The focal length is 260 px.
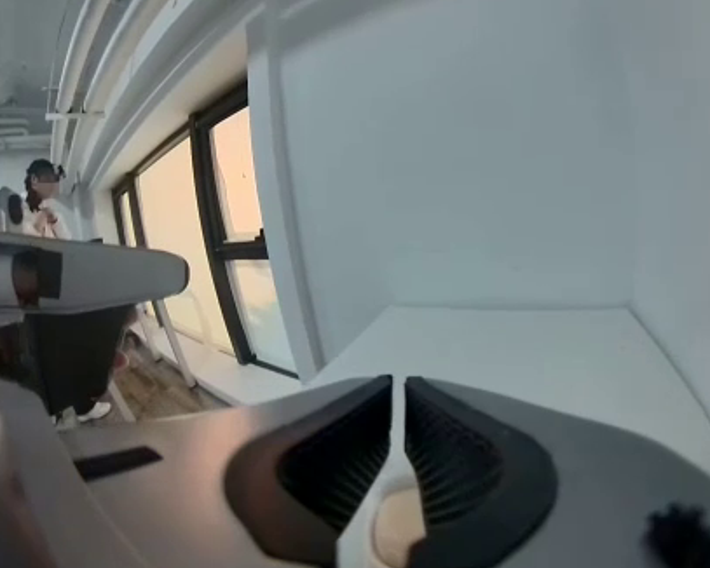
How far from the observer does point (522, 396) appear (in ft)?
1.069

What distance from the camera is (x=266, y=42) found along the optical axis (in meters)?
0.650

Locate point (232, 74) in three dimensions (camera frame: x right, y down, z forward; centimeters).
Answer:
(-63.0, -97.7, 100.2)

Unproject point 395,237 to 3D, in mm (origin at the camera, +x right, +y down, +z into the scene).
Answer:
(104, -120, 676)

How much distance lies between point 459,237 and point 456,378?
33.2 centimetres

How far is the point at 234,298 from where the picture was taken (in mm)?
1771

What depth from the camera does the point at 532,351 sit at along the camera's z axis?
407 mm

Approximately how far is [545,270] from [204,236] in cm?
178.4

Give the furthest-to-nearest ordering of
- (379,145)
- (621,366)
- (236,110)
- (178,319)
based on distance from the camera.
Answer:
(178,319)
(236,110)
(379,145)
(621,366)

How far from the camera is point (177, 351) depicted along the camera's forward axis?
5.595 feet

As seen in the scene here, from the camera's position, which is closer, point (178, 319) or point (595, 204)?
point (595, 204)

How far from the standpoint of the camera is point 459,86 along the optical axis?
0.460 m

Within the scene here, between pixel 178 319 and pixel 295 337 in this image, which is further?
pixel 178 319

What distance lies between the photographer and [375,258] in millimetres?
729

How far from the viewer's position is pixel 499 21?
1.163 ft

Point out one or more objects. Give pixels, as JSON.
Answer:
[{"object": "soap", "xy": [395, 523]}]

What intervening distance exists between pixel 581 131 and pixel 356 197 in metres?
0.572

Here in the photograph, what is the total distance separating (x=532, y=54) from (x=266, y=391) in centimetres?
197.1
